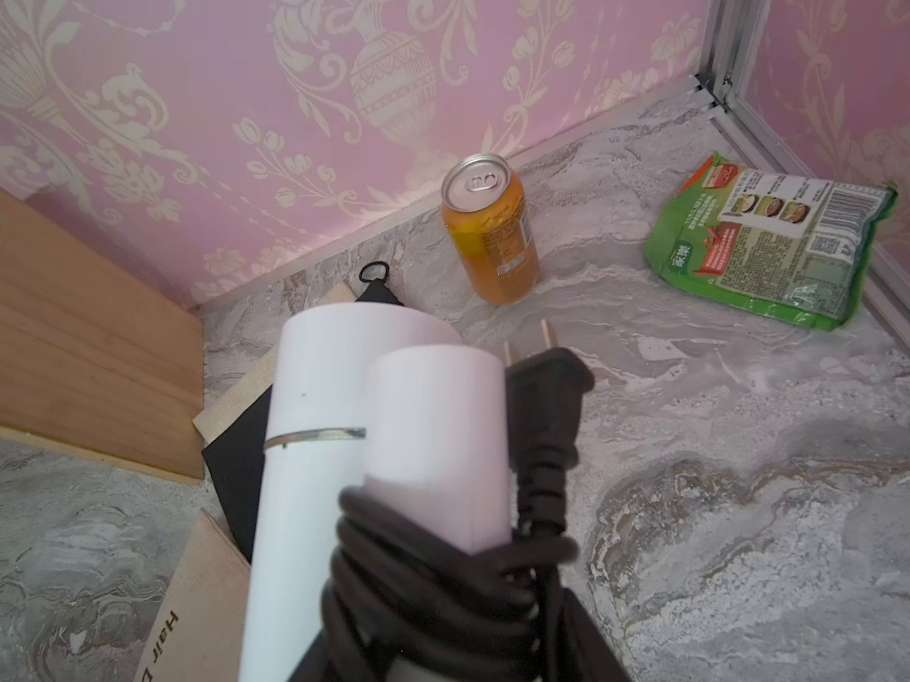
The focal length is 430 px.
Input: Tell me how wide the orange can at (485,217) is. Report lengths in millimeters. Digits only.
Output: 61
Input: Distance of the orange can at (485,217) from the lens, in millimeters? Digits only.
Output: 309
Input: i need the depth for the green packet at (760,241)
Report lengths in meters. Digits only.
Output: 0.328
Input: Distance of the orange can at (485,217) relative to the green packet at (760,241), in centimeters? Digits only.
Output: 21.4
